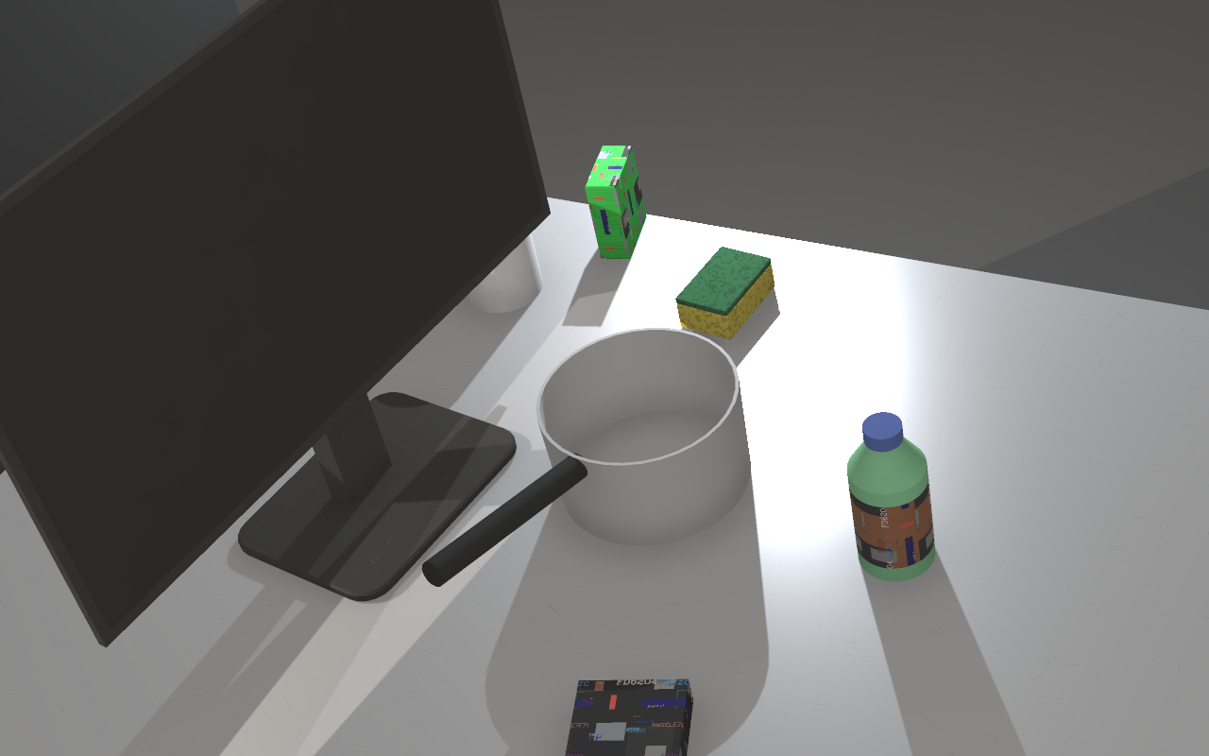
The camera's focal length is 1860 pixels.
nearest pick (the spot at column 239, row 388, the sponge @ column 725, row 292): spot at column 239, row 388
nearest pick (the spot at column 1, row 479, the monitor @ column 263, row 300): monitor @ column 263, row 300
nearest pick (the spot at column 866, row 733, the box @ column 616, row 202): spot at column 866, row 733
